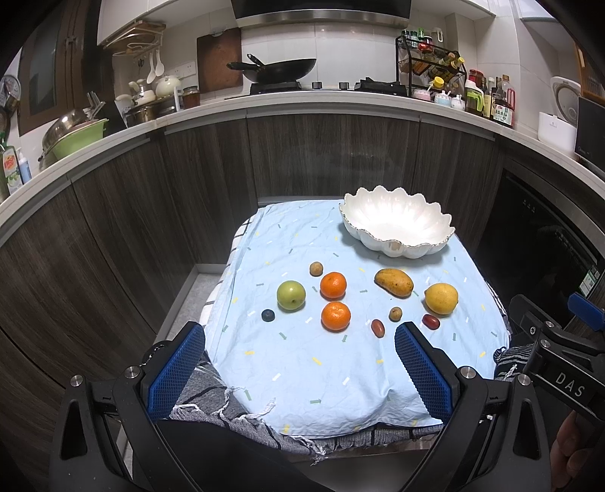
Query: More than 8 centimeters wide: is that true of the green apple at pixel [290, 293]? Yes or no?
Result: no
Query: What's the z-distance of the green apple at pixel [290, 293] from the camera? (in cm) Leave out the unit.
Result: 36.7
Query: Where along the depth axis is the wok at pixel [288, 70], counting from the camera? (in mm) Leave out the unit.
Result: 718
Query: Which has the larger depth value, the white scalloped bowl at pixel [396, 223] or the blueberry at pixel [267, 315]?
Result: white scalloped bowl
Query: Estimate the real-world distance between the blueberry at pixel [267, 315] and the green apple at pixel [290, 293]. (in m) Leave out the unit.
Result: 0.053
